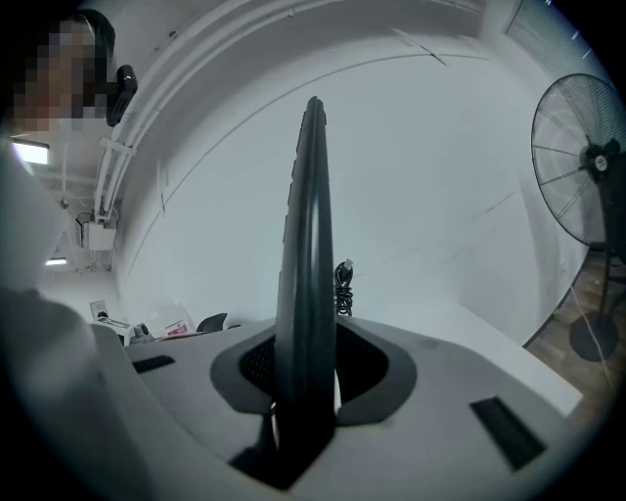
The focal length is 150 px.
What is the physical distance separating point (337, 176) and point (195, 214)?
0.923m

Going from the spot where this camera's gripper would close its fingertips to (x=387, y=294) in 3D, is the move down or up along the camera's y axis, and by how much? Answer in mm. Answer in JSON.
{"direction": "down", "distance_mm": 138}

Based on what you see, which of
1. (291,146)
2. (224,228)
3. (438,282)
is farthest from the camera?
(224,228)

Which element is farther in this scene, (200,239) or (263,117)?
(200,239)

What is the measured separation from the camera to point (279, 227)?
26.07 inches

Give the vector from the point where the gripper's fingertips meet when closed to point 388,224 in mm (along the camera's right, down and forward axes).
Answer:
(299, -141, 429)

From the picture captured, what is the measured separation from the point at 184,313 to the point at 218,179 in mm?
1086

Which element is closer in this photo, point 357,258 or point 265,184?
point 357,258

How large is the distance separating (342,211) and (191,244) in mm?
994

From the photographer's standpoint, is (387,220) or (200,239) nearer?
(387,220)

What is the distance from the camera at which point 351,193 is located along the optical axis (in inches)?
22.33

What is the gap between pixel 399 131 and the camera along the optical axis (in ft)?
1.603

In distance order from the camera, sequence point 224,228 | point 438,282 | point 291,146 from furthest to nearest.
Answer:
point 224,228 > point 291,146 > point 438,282

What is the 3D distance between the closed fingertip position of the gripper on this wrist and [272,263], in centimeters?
60.6

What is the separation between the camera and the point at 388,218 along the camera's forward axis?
535mm

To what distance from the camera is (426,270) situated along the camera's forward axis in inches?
19.77

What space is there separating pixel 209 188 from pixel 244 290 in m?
0.656

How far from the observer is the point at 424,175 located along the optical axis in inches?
18.87

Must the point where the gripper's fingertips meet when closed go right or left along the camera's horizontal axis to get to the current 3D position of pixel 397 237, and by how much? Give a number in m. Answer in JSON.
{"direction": "right", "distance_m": 0.334}

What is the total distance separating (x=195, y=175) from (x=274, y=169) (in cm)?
67.0

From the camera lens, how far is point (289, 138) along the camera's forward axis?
625mm

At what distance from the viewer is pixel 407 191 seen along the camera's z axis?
50.6 cm

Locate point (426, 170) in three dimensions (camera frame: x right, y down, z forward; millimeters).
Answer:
(461, -312, 474)

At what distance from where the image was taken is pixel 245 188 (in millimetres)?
701

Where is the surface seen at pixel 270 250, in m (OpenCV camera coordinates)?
(-0.204, 0.013, 0.681)

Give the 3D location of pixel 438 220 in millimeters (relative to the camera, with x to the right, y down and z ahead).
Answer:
(495, -105, 478)

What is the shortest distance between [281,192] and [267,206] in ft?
0.315
